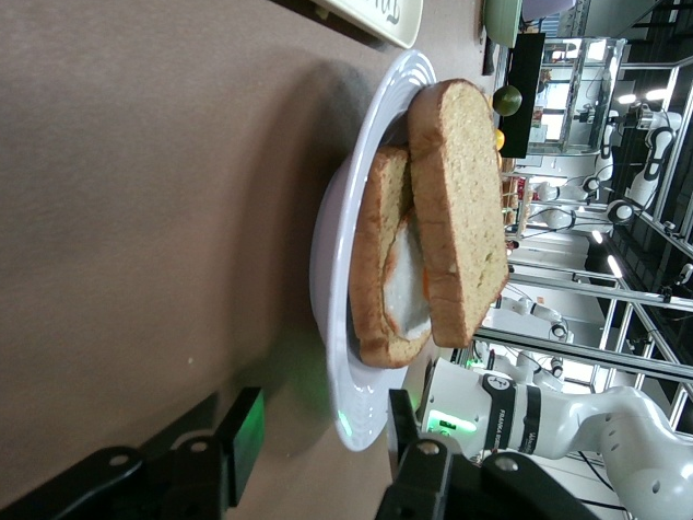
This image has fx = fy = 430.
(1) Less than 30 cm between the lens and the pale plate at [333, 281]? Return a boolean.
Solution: True
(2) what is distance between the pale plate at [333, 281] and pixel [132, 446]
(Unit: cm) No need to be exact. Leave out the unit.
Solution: 8
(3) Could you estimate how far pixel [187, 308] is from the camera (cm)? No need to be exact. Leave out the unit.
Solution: 13
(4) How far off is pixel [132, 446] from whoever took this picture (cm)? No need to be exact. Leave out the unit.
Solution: 12
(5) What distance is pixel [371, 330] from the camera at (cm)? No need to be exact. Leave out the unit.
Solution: 24
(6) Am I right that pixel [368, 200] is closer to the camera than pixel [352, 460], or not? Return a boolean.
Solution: True
